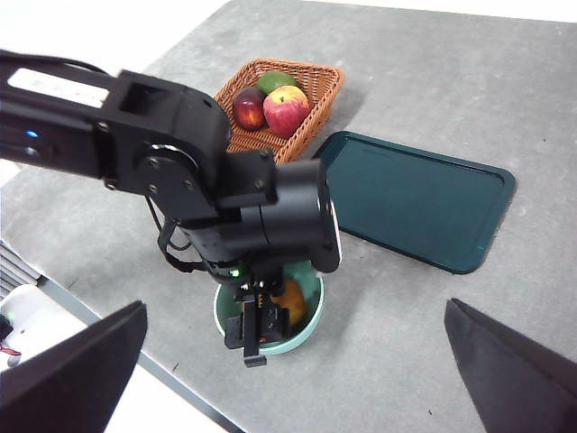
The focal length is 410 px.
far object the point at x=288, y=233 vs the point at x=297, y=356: the point at x=297, y=356
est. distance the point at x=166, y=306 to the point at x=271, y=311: 8.5 inches
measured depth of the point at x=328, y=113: 25.7 inches
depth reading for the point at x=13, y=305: 22.5 inches
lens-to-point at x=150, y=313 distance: 20.2 inches
